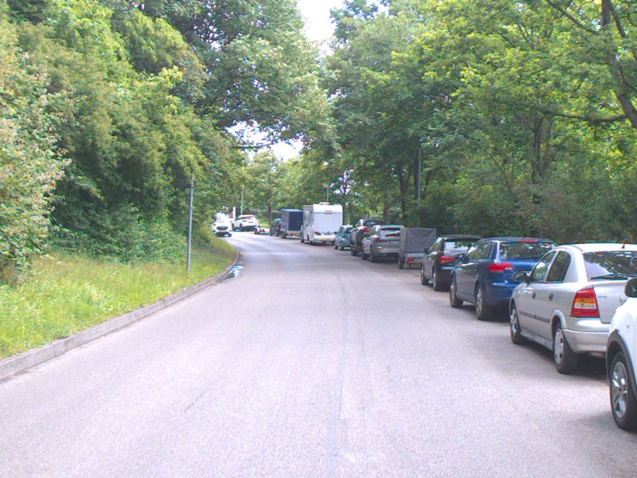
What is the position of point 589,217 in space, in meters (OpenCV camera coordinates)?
(6.15, -0.47, 19.81)

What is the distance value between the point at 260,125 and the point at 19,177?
28136 mm

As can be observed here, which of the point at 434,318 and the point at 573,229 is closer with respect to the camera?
the point at 434,318

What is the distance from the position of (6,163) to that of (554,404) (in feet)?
34.5

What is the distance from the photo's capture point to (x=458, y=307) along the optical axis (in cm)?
1827

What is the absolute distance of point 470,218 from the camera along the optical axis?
31.3 meters

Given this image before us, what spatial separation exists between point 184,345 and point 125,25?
1536cm

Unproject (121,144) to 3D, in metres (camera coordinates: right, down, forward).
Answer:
(-4.34, -1.99, 20.11)

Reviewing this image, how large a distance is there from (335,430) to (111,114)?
44.7ft

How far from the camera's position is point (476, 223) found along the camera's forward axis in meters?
31.4

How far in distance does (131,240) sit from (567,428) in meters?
16.5

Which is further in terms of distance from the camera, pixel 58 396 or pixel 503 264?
pixel 503 264

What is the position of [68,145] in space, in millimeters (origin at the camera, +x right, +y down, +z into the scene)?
(-5045, -1811, 18492)

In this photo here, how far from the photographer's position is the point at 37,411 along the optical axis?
315 inches

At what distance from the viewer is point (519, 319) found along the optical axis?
1247 cm

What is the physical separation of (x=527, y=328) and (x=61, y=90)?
10382mm

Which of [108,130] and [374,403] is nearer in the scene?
[374,403]

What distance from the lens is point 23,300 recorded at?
1229cm

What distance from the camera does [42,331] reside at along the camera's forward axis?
38.8 ft

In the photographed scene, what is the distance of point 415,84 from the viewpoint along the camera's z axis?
117 ft

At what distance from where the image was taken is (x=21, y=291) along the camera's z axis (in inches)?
523

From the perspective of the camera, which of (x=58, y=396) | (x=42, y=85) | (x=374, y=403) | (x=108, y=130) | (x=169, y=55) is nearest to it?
(x=374, y=403)

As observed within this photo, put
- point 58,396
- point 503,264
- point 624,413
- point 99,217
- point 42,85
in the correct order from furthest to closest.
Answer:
point 99,217, point 42,85, point 503,264, point 58,396, point 624,413
